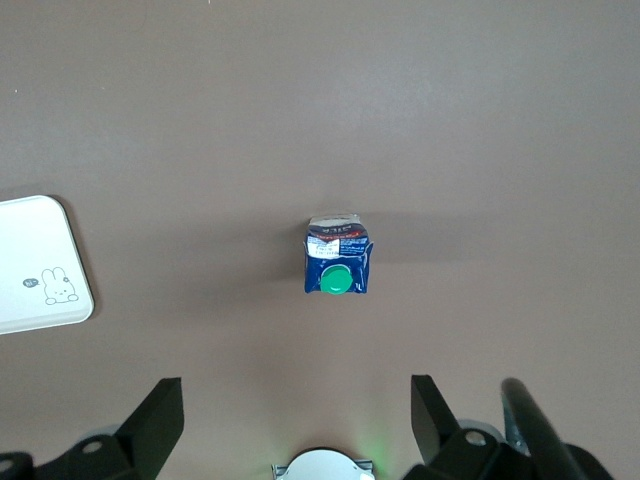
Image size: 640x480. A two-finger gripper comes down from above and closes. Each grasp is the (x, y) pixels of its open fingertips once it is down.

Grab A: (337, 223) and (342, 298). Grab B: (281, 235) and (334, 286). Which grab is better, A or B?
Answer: A

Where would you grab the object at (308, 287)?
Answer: [[297, 260], [378, 263]]

